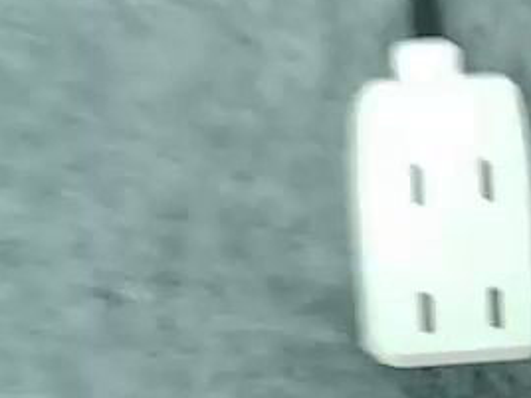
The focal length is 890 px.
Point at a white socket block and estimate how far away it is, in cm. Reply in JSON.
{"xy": [446, 224], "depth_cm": 15.3}
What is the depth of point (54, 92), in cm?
17.3
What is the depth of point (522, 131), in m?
0.154
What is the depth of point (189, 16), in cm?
17.3
